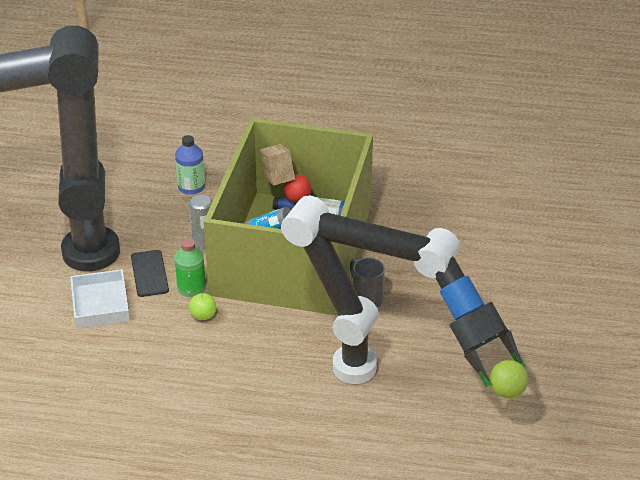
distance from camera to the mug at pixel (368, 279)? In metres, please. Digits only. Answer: 3.05
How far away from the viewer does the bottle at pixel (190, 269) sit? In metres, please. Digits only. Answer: 3.09
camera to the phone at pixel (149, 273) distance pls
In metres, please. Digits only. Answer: 3.19
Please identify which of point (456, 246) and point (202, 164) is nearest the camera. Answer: point (456, 246)
